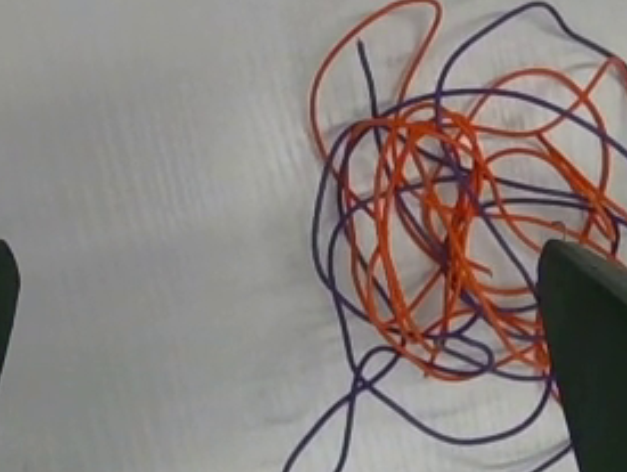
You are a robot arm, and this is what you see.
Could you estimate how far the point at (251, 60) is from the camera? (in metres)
0.294 m.

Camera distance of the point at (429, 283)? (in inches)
12.1 in.

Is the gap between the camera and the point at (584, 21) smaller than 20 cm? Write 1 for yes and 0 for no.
0

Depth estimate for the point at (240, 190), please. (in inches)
11.7 in.

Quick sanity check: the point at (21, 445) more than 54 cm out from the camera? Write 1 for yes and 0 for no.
0

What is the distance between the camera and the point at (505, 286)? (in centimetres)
31.0 cm.

